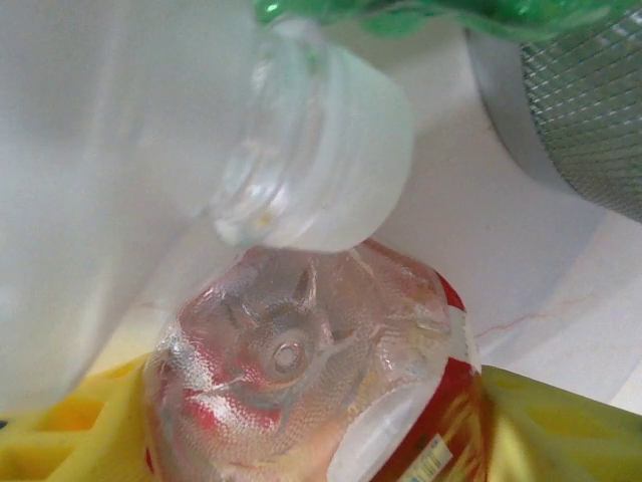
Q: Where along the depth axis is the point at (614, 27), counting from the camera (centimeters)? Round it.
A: 8 centimeters
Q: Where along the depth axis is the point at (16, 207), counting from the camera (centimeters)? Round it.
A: 7 centimeters
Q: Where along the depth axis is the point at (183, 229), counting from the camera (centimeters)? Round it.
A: 9 centimeters
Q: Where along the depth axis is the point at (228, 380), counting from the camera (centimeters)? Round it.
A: 8 centimeters
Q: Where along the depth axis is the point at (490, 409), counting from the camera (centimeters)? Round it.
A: 7 centimeters
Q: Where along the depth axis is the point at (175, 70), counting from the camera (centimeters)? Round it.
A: 7 centimeters
